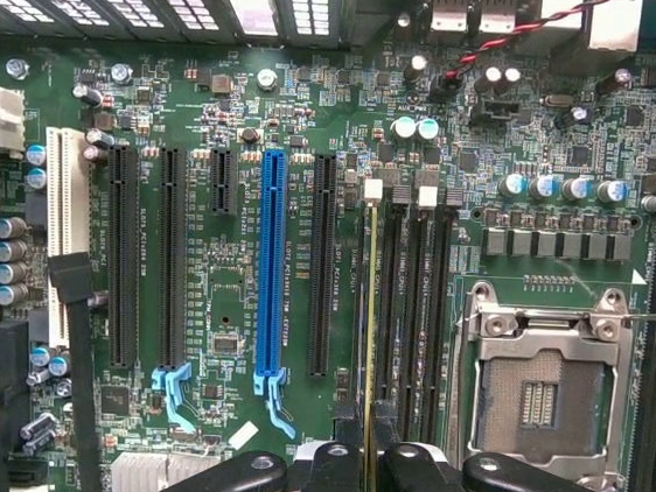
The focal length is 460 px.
The estimated distance from the silver square processor socket at (542, 401) to the green motherboard at (230, 325) is 0.138 m.
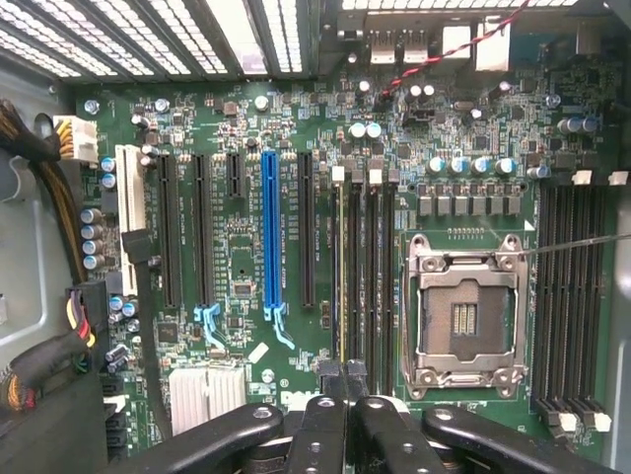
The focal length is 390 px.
The estimated distance from the empty processor socket at (463, 316) to the ram at (341, 276) is 0.079 m.
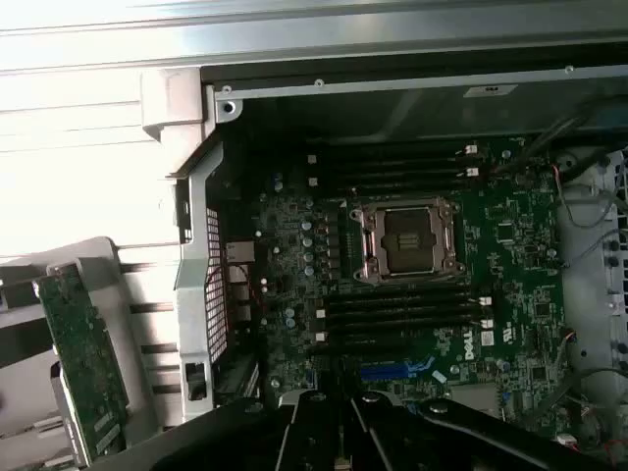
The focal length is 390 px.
The estimated distance from the spot at pixel (195, 190) to the upright expansion card at (83, 364) is 0.195 m.
